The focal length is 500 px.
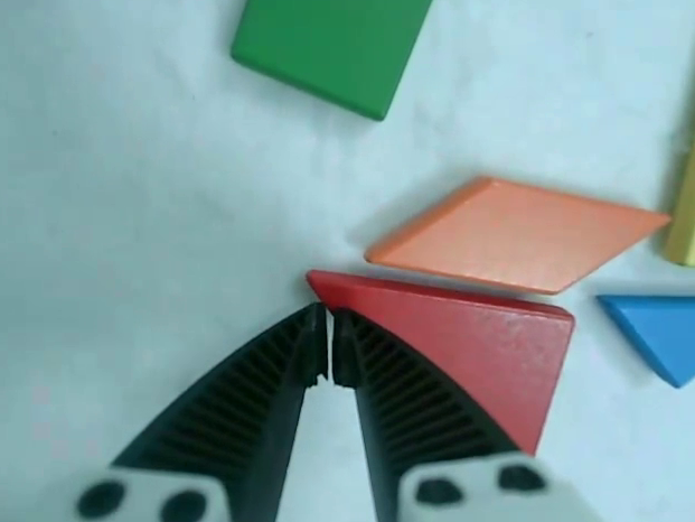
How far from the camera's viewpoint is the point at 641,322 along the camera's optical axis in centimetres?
14.3

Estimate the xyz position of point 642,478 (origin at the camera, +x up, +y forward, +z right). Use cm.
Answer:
(-7.2, 16.5, 9.8)

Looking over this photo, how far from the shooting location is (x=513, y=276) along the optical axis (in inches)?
5.46

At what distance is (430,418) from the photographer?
0.307ft

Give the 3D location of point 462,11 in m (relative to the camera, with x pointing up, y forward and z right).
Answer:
(0.061, 0.124, 0.028)

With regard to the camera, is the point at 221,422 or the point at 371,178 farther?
the point at 371,178

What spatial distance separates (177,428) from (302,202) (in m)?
0.063

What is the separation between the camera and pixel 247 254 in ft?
0.436

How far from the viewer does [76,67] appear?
120mm

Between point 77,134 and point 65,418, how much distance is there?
75mm

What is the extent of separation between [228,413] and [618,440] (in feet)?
0.429

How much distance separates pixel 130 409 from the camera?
0.139 meters

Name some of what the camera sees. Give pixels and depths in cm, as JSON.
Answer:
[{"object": "red triangle", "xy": [471, 351], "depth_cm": 14.2}, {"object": "orange parallelogram", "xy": [517, 232], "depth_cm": 13.5}]

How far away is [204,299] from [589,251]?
105 millimetres

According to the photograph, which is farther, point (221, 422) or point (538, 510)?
point (221, 422)

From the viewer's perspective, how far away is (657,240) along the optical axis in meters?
0.146

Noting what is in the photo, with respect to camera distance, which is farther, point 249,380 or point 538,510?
point 249,380

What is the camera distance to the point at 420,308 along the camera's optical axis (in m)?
0.138
